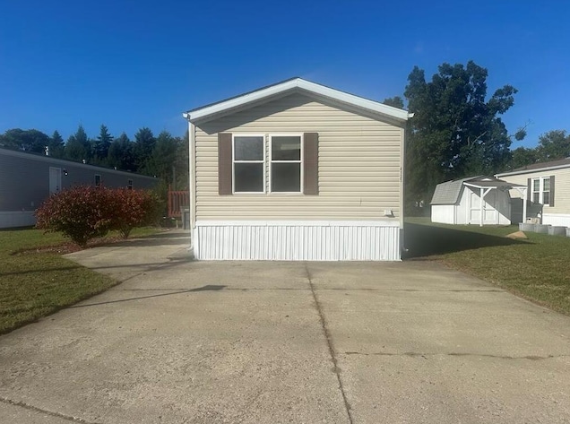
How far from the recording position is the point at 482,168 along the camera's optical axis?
3785 cm

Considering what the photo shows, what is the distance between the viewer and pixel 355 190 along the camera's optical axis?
9211 millimetres

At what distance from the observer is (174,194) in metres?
19.6

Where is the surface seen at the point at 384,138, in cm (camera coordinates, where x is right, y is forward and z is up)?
(227, 921, 168)

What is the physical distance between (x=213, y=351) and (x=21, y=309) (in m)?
2.97

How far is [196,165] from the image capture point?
9.22m

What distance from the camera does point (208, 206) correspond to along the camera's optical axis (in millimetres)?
9234

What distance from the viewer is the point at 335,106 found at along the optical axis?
30.3ft

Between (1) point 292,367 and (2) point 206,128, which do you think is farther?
(2) point 206,128

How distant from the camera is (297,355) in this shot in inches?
149

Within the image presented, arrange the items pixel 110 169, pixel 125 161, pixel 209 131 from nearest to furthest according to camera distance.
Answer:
pixel 209 131 → pixel 110 169 → pixel 125 161

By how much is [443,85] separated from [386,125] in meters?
35.0

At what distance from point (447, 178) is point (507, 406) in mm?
38746

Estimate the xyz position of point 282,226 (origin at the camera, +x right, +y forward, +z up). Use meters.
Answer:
(-0.05, 9.26, -0.33)

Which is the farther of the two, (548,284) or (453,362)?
(548,284)

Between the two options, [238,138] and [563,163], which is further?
[563,163]

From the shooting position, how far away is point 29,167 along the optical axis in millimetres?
20877

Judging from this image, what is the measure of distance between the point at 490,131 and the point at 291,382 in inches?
1693

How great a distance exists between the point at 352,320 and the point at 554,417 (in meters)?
2.33

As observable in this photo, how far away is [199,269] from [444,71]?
39.1 metres

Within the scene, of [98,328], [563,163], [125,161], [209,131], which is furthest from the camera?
[125,161]

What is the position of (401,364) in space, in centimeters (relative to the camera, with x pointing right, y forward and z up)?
(105, 362, -137)

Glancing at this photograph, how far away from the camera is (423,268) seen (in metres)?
8.53
